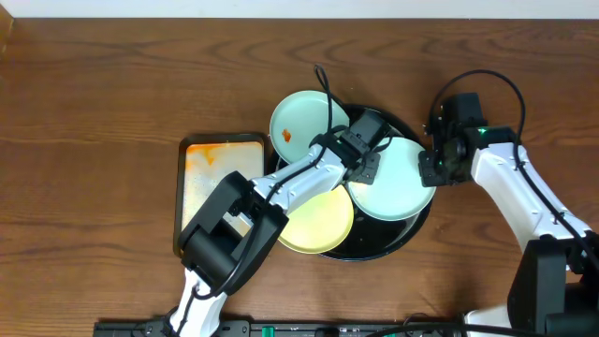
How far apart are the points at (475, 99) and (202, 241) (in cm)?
47.5
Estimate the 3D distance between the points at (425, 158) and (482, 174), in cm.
20.7
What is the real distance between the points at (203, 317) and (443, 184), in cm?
47.7
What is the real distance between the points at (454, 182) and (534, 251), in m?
0.356
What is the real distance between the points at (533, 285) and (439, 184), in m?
0.357
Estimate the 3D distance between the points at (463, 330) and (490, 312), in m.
0.108
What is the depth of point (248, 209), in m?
0.524
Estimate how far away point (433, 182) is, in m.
0.783
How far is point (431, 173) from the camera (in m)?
0.786
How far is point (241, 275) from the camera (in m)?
0.488
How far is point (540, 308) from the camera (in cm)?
43.9
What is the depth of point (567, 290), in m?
0.464
